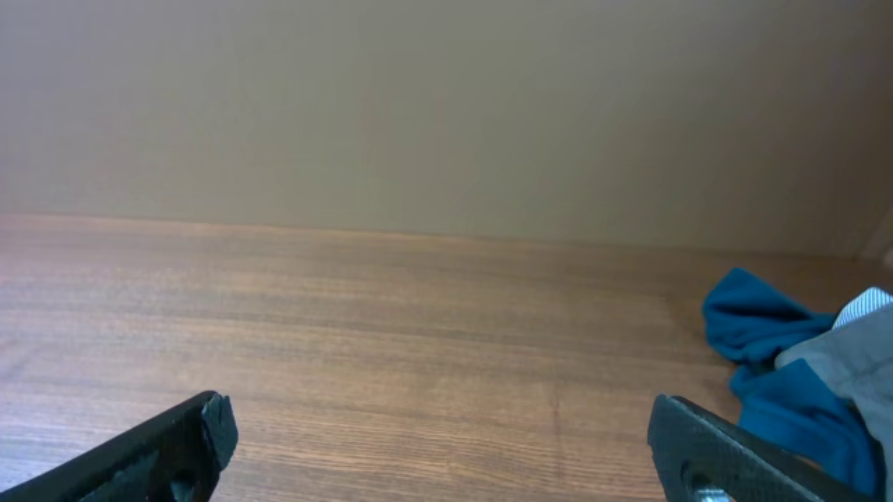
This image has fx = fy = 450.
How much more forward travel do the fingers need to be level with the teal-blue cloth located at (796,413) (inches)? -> 6.6 inches
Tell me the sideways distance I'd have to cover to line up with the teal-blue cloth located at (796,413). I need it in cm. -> right 24.5 centimetres
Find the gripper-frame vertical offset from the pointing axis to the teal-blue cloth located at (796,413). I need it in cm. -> down 16.2 centimetres
